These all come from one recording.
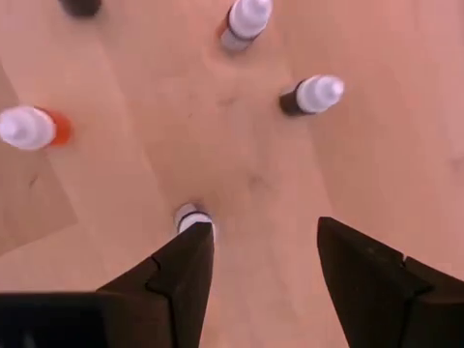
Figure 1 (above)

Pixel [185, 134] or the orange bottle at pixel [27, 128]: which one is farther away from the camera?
pixel [185, 134]
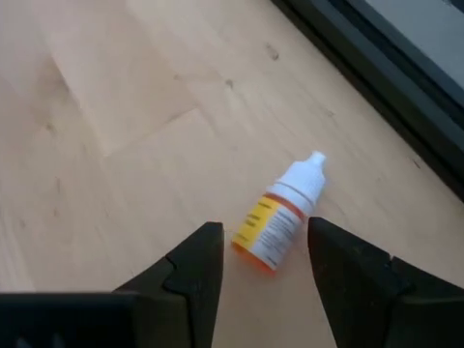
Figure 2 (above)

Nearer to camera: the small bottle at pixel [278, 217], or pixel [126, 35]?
small bottle at pixel [278, 217]
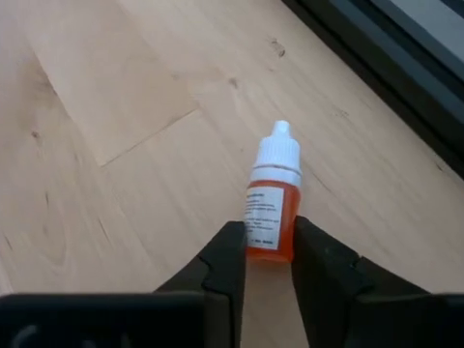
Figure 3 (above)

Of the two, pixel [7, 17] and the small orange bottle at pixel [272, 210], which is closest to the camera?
small orange bottle at pixel [272, 210]
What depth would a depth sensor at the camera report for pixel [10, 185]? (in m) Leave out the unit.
0.124
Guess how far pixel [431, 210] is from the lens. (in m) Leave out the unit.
0.108
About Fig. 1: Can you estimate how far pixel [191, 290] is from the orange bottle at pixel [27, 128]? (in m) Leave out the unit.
0.092
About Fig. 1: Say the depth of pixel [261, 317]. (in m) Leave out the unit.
0.193
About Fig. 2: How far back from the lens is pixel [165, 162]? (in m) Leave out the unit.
0.133
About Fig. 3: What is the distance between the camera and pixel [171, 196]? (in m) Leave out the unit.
0.117
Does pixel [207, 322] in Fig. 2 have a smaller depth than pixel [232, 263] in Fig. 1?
Yes
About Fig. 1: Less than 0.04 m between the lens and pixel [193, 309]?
No
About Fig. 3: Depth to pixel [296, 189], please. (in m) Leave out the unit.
0.102
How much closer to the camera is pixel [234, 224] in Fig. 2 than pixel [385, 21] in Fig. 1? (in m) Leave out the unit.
0.072
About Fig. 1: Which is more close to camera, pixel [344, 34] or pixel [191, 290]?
pixel [191, 290]
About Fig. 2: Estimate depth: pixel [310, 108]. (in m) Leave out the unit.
0.135
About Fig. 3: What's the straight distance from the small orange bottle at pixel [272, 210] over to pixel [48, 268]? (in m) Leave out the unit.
0.083
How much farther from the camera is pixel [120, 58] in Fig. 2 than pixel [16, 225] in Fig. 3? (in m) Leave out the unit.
0.038
